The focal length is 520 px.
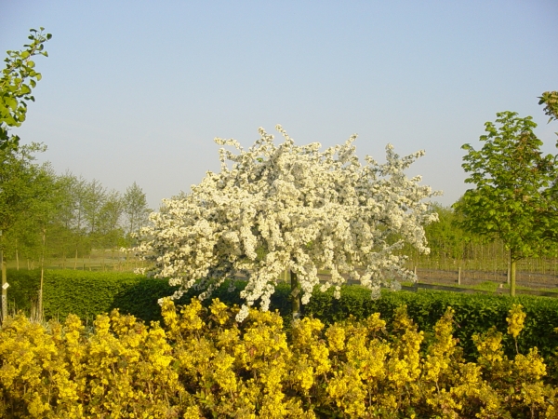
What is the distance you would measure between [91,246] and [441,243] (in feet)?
62.1

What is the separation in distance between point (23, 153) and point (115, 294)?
516cm

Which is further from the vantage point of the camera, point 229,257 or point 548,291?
point 548,291

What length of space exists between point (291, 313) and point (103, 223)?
731 inches

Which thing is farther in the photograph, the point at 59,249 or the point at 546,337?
the point at 59,249

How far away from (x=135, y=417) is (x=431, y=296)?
5.62 metres

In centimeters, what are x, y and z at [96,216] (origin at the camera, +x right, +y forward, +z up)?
(-906, 2572, -35)

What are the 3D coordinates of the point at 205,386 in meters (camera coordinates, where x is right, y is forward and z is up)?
(-0.83, 5.84, -1.99)

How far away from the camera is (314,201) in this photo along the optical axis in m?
9.13

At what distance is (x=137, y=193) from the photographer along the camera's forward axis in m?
30.2

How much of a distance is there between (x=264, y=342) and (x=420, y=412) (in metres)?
1.99

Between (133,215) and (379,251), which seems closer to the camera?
(379,251)

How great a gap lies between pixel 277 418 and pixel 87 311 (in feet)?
39.5

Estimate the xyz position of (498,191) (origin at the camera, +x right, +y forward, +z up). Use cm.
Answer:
(562, 1326, 46)

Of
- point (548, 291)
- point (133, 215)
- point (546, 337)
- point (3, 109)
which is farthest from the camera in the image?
point (133, 215)

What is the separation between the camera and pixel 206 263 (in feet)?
26.8

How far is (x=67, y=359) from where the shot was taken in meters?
6.49

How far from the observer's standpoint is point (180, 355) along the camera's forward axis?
6.14m

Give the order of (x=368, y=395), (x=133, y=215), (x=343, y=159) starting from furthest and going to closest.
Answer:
(x=133, y=215) > (x=343, y=159) > (x=368, y=395)

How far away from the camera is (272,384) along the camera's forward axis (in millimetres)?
5402

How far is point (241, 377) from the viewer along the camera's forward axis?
20.9 feet

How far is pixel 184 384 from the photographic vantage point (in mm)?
6527

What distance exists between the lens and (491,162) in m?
13.8
